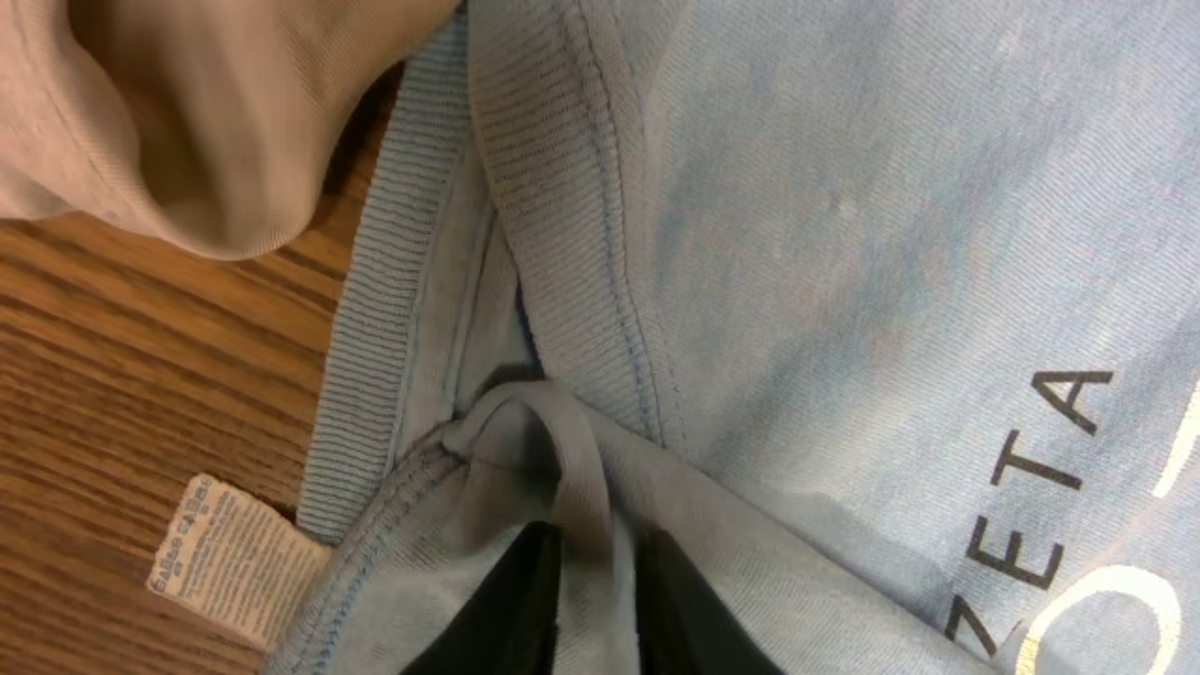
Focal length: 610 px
<question>Suppose a robot must pull the collar ribbing, not push it, so it ends up further off-centre in the image. Which side of the collar ribbing should the gripper hold, right or left?</question>
<answer>Left</answer>
<question>If the robot must leave behind whichever item appears nearer the top of the photo, which of the collar ribbing or the white tag at [224, 561] does it take?</question>
<answer>The white tag</answer>
